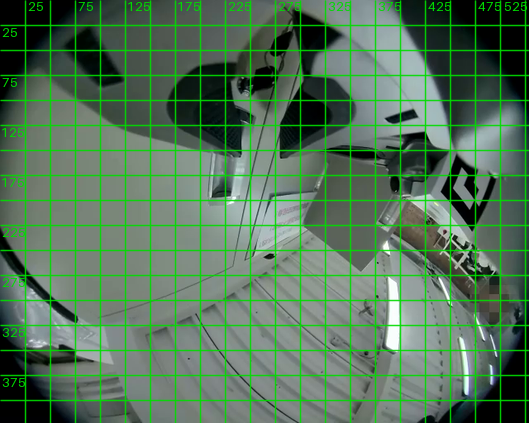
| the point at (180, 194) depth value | 4 inches |
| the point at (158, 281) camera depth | 5 inches |
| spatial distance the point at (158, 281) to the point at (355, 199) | 19 inches |
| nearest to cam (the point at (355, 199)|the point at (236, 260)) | the point at (236, 260) |
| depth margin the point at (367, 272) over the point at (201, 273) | 66 inches |
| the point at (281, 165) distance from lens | 8 inches |
